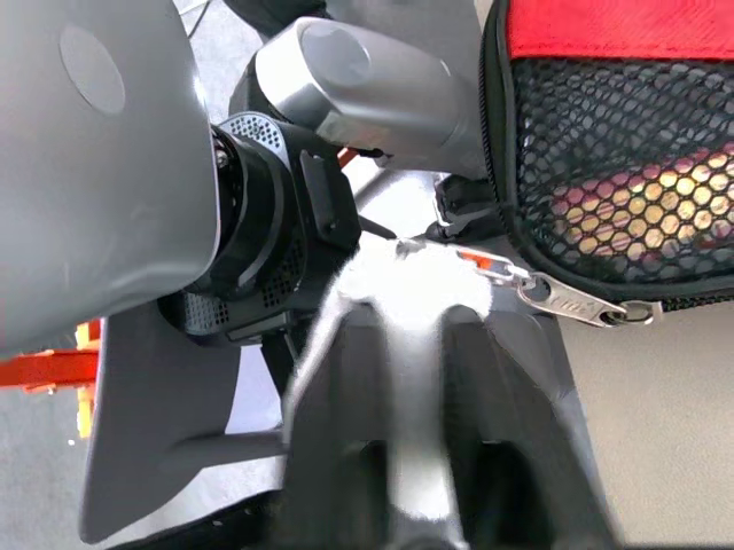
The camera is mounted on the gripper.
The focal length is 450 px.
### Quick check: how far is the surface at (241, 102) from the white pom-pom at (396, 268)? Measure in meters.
0.268 m

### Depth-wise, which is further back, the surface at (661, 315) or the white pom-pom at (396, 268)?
The surface at (661, 315)

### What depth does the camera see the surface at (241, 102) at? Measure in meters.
0.315 m

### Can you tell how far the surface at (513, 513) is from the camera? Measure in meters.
0.061 m

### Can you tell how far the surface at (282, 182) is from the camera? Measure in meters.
0.217 m

